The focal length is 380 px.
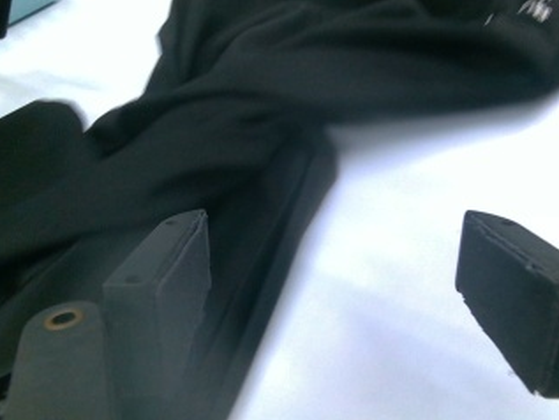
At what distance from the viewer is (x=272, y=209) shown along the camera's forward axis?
0.565 feet

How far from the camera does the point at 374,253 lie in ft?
0.53

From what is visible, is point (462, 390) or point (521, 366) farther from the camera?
point (462, 390)

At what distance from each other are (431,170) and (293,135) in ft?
0.23

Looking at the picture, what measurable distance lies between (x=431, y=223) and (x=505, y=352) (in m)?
0.10

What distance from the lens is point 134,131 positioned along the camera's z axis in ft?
0.65

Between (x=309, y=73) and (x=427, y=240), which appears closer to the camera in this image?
(x=427, y=240)

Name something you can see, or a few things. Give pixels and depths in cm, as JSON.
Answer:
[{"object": "garment", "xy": [279, 78], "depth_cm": 18.9}]

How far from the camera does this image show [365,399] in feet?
0.43

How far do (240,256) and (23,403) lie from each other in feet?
0.37

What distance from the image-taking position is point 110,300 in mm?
66

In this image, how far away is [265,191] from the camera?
0.582 ft

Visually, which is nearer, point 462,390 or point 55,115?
point 462,390

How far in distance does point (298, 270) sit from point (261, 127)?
0.07m

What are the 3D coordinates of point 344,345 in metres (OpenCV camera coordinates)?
(0.024, 0.050, 0.142)

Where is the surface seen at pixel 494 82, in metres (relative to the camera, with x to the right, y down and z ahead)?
(0.116, -0.069, 0.200)

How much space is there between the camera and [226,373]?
140 millimetres

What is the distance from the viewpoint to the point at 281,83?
18.8 centimetres
